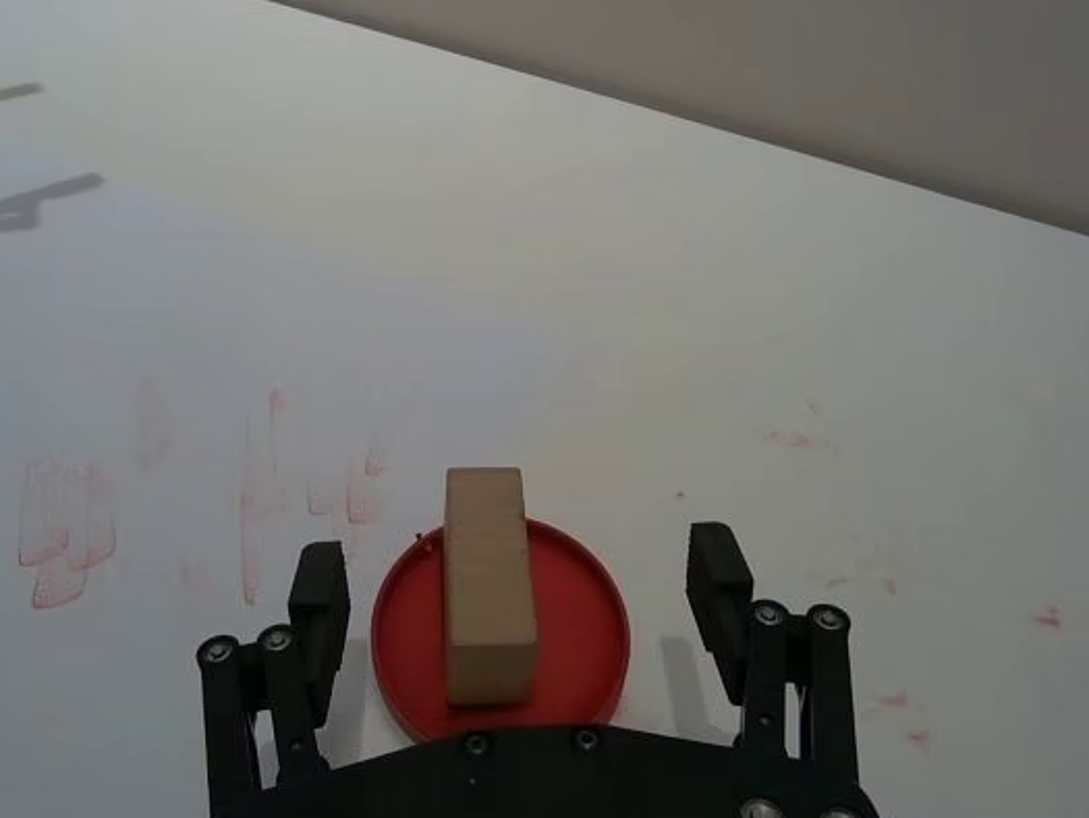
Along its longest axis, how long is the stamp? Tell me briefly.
About 2.1 inches.
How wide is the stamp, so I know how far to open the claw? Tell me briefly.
Somewhere near 0.7 inches.
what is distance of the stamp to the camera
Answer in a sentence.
I'd say 7.0 inches.
